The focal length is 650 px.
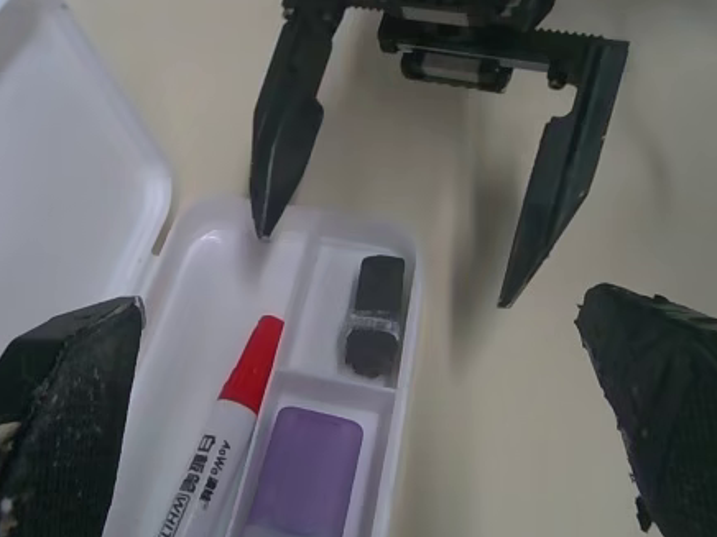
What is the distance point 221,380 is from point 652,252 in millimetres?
153

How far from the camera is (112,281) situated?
0.207 meters

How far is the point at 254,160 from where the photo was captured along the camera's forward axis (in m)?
0.197

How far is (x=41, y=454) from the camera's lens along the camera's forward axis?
64 millimetres

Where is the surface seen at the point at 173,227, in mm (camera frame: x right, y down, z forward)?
(-66, -15, 228)

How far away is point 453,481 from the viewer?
0.620 ft

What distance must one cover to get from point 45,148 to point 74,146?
0.012 metres

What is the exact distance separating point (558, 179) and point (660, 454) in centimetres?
10.2

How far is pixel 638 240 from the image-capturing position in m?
0.234

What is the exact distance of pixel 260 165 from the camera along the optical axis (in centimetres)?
19.7

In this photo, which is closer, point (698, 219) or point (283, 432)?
point (283, 432)

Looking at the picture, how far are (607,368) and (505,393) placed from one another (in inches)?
4.28

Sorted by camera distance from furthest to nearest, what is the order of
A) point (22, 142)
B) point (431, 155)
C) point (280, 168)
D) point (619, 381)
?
point (431, 155)
point (280, 168)
point (22, 142)
point (619, 381)

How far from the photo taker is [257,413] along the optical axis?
0.191 m

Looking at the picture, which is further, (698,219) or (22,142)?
(698,219)

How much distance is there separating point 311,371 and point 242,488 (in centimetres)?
4.1

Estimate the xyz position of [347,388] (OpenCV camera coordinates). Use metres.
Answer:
(-0.004, 0.037, 0.201)

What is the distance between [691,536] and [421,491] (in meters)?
0.116

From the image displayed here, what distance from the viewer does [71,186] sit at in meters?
0.181

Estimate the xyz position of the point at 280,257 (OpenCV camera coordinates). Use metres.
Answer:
(-0.028, -0.004, 0.228)

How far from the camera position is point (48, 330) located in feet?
0.263

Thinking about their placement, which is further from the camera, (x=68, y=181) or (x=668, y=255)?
(x=668, y=255)

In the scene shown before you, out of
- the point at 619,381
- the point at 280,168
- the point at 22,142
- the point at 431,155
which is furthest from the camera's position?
the point at 431,155
